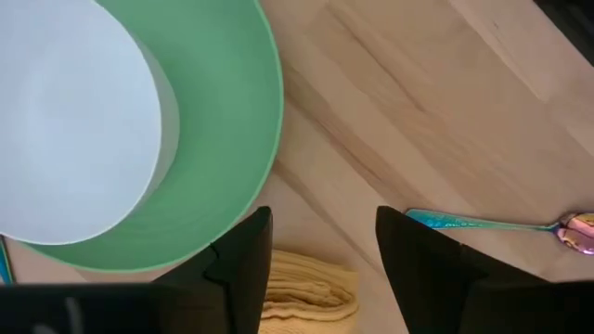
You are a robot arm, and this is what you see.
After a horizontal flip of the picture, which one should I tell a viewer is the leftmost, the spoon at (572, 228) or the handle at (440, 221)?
the spoon
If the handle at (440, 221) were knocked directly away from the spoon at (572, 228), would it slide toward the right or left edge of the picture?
left
